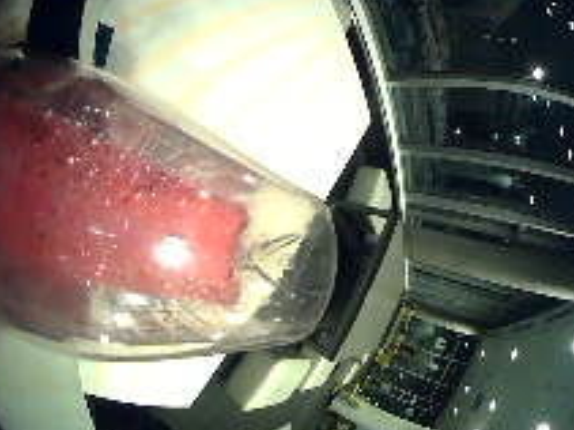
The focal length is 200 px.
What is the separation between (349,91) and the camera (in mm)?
503

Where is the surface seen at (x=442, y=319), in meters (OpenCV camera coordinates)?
(4.876, 3.465, 5.119)

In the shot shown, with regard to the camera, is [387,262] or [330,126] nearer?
[330,126]

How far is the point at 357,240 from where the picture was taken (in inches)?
90.40

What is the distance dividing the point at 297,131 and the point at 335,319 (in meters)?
2.390

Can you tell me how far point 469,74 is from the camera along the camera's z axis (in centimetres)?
89.3

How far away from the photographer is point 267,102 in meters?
0.325

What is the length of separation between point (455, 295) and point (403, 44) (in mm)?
7044

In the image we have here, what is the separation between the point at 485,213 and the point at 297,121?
344.0 cm

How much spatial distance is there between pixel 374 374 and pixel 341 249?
5.708 meters

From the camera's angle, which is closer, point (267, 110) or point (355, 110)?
point (267, 110)

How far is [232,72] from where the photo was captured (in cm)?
26.5

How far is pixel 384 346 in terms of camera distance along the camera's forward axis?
562.1cm

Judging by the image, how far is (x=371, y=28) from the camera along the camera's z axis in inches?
43.27

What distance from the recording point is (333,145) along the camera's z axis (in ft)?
1.611

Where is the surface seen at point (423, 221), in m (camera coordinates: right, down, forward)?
(2.689, 0.172, 3.594)

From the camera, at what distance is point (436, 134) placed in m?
2.339

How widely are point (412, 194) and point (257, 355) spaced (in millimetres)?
3041

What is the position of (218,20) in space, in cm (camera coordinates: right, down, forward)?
(-10.8, -28.7, 21.9)

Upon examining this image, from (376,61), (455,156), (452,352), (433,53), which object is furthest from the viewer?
(452,352)

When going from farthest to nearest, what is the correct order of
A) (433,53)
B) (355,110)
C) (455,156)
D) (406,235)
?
(406,235) → (455,156) → (433,53) → (355,110)

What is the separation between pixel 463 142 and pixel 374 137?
1.610 meters
